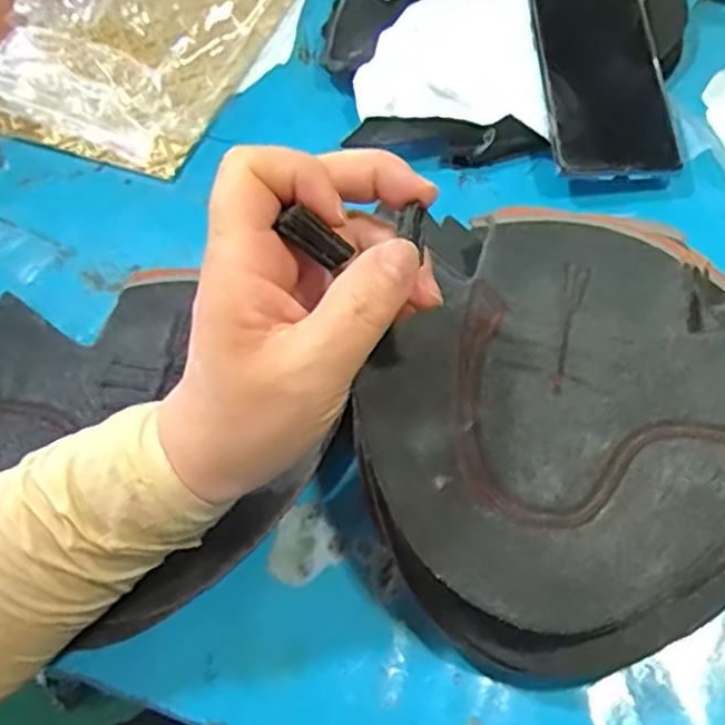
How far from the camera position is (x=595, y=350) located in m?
0.298

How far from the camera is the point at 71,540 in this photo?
0.270 metres

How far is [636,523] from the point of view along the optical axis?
0.269 m

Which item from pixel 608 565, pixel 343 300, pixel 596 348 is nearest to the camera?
pixel 343 300

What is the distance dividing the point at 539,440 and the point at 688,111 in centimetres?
26.0

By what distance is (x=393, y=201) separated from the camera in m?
0.255

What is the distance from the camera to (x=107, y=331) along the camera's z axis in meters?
0.403

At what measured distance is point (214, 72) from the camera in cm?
49.3

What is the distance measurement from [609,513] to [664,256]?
0.393ft

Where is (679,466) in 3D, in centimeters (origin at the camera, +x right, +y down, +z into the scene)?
(11.9, 3.9, 27.4)

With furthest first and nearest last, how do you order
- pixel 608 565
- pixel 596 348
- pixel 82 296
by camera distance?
1. pixel 82 296
2. pixel 596 348
3. pixel 608 565

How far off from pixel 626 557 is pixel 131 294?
0.288 meters

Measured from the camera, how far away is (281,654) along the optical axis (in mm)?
322

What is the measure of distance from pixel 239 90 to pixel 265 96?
0.060 feet

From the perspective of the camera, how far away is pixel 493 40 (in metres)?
0.474

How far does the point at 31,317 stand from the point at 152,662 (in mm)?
196

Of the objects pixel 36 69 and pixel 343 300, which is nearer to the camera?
pixel 343 300

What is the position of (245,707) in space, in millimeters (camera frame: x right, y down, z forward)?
(-47, 141, 315)

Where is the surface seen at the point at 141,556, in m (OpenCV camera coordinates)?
(-0.080, 0.071, 0.281)

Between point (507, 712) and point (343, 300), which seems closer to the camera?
point (343, 300)

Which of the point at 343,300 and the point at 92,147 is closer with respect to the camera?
the point at 343,300

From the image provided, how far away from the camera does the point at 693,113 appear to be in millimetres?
430

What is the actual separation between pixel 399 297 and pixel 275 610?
0.541 ft
